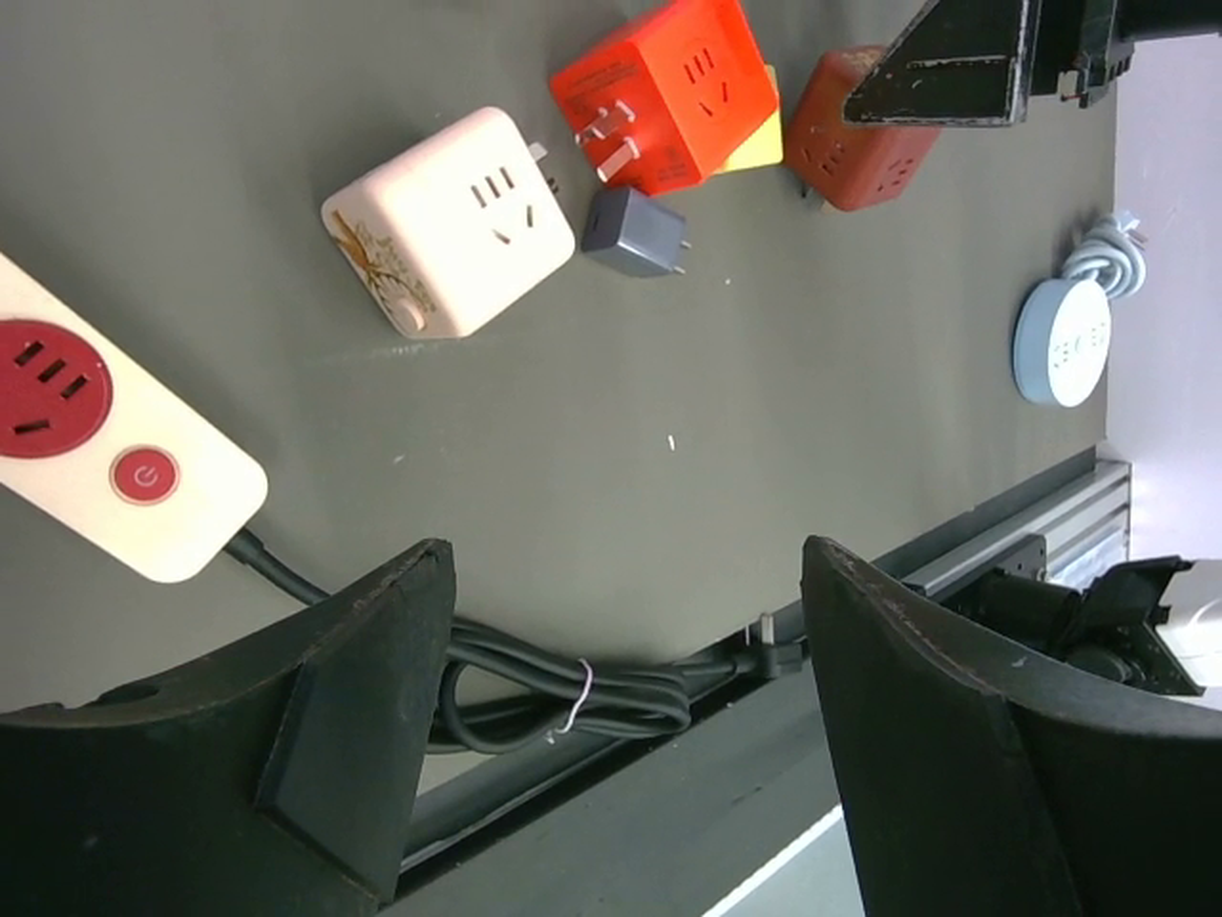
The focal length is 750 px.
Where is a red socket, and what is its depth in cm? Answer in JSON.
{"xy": [42, 390], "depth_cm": 19.8}
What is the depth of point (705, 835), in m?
0.42
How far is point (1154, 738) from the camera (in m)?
0.05
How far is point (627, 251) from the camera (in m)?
0.32
